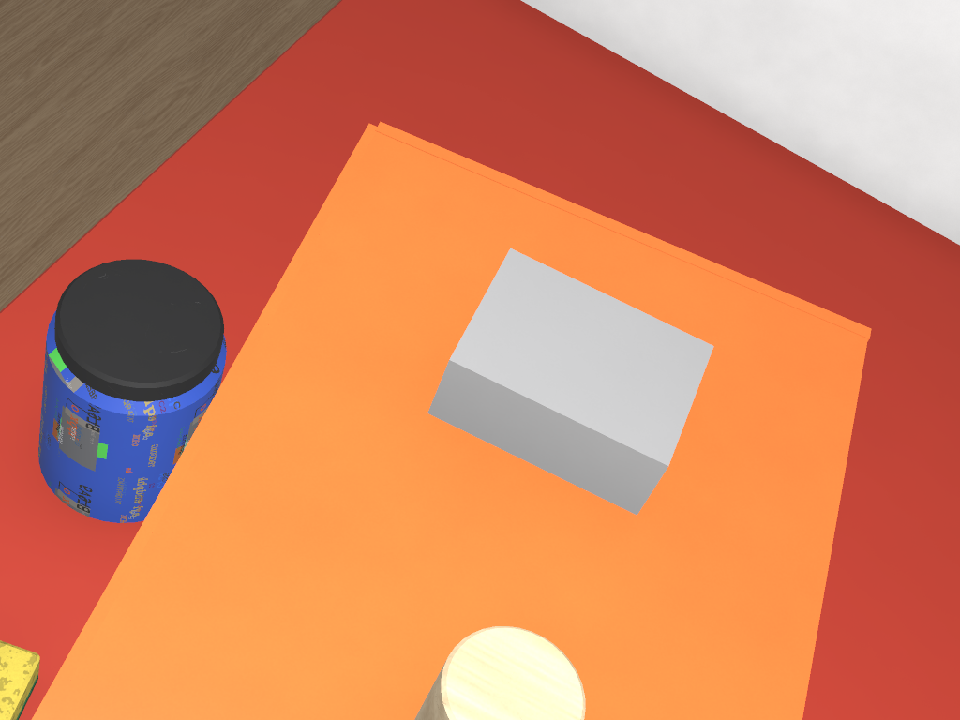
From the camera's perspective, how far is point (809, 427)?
1.775ft

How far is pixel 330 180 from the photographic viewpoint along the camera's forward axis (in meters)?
1.026

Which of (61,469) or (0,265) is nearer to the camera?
(61,469)

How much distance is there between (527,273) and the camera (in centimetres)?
50.9

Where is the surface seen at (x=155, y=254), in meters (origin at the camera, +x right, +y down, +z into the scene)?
(-0.204, -0.066, 0.946)

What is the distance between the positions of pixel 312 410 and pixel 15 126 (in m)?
1.788

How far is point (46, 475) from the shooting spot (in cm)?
81.6

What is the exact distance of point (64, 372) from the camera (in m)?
0.742

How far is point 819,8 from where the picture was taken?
109.0 cm

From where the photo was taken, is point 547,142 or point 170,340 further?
point 547,142

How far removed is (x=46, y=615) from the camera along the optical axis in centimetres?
78.0

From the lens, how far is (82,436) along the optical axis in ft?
2.498

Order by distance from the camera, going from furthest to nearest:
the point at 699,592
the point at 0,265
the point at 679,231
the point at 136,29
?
the point at 136,29
the point at 0,265
the point at 679,231
the point at 699,592

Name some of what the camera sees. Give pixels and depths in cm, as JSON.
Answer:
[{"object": "block", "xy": [573, 382], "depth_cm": 48.5}]

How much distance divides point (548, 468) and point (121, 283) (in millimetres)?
344

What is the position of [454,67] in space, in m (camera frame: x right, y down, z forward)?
(-0.019, -0.220, 1.133)

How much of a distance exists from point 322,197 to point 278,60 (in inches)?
5.28

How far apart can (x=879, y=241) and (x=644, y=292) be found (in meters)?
0.631
